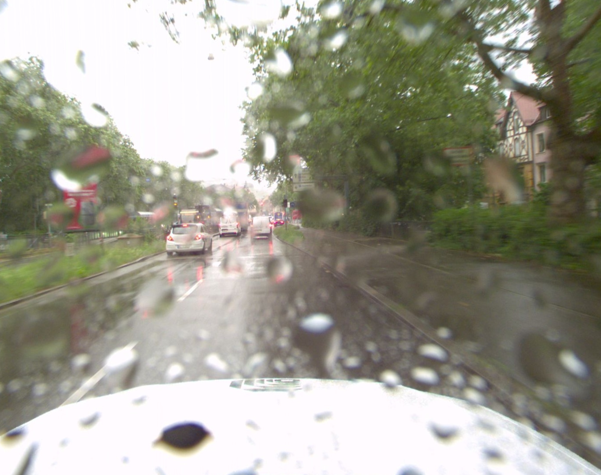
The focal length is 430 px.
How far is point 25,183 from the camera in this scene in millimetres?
43140

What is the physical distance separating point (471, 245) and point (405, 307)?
8513 millimetres

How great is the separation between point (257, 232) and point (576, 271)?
26162mm

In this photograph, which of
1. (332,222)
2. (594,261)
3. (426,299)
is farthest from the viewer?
(332,222)

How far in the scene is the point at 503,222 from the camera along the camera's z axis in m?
12.8

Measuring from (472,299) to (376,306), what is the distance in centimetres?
153

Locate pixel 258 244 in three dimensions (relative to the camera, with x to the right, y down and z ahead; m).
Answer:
(-3.44, 0.52, 34.11)

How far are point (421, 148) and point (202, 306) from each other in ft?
65.5

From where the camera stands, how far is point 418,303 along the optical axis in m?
7.24

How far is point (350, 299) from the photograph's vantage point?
27.3 feet

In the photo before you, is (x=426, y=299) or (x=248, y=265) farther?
(x=248, y=265)

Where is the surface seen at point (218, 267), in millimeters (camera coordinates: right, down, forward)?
(-2693, 931, 13835)

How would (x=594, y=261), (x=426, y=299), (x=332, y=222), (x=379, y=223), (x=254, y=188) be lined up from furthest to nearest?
(x=332, y=222) → (x=254, y=188) → (x=379, y=223) → (x=594, y=261) → (x=426, y=299)

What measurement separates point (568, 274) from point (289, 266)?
27496 millimetres

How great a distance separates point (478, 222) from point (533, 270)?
3978 mm

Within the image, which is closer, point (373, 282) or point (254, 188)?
point (373, 282)

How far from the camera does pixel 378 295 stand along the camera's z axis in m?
8.24

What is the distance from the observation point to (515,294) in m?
7.66

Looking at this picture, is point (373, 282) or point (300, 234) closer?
point (373, 282)

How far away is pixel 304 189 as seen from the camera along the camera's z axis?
36.1 m

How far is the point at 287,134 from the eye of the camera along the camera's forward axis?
26.1m

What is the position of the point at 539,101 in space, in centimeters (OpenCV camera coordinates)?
(536, -307, 1021)

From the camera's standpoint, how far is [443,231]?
54.6 ft
